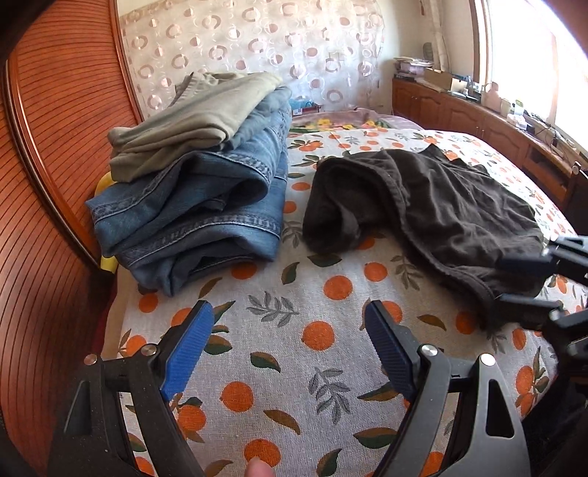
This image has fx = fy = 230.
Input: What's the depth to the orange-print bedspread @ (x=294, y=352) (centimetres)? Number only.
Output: 13.2
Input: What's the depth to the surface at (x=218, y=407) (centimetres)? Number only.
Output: 10.9
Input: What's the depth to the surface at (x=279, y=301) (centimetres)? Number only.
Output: 15.9
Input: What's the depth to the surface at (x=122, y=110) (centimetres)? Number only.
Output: 65.7
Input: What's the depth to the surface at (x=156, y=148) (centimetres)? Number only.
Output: 12.7
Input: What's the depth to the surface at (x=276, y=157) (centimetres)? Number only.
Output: 18.5
